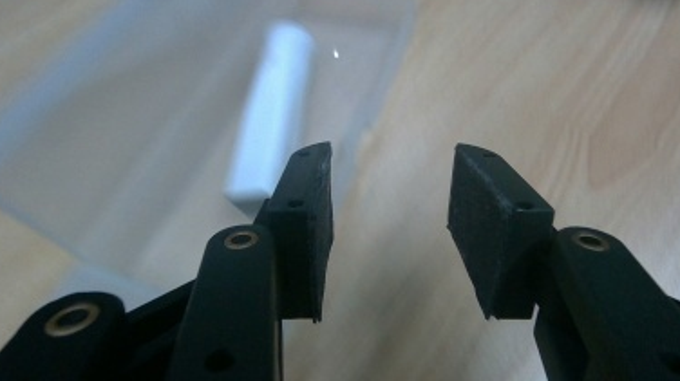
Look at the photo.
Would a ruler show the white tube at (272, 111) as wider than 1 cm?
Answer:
yes
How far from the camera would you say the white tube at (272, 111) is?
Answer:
approx. 172 mm
